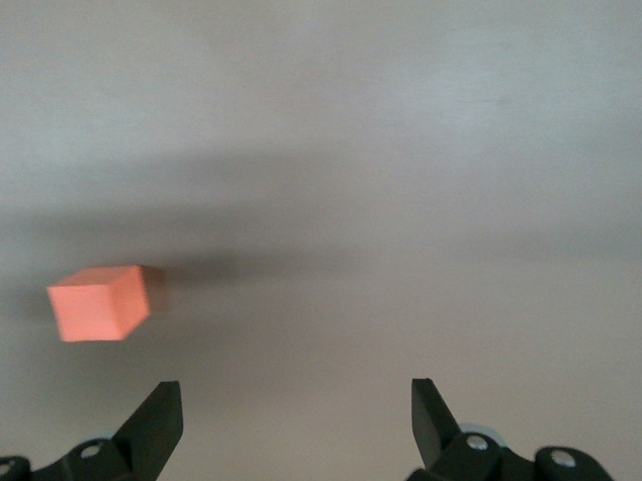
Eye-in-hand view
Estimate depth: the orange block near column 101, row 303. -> 0.357 metres.
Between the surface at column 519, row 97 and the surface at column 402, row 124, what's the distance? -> 0.106 metres.
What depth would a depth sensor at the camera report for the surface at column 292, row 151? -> 0.384 metres.
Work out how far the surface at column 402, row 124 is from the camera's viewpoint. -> 0.368 metres.
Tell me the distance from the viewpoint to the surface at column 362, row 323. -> 0.426 metres.
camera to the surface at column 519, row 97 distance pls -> 0.352 metres.
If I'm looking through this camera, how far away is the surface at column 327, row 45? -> 0.357 metres.
